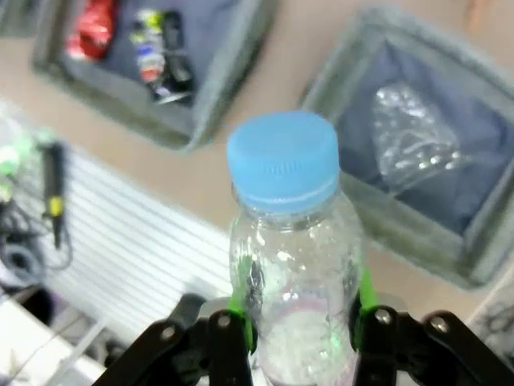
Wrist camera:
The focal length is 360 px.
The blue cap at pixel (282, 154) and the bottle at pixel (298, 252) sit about 1.2 inches from each other.
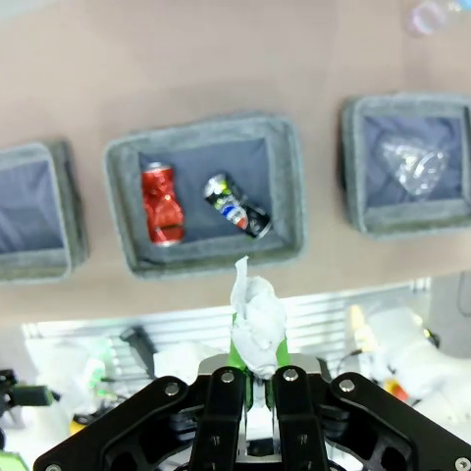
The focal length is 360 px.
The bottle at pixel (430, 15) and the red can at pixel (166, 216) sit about 21.6 inches from each other.
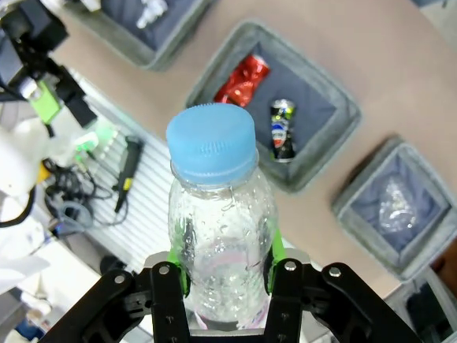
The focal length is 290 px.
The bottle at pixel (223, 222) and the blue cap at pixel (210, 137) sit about 1.3 inches from each other.
